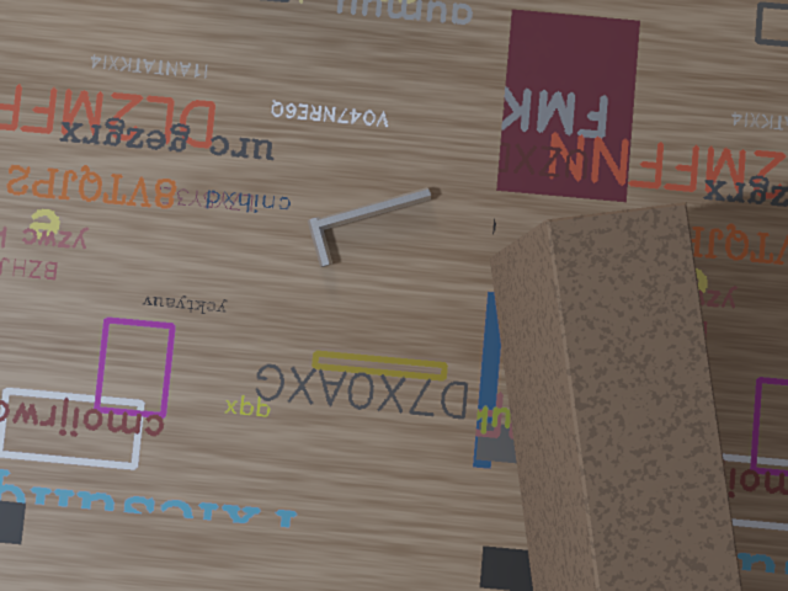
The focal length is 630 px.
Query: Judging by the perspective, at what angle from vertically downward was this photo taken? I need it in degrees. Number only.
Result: 2
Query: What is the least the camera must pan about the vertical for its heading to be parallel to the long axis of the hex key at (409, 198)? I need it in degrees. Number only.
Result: 77
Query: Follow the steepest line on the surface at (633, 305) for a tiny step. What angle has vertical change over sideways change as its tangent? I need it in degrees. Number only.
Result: 0
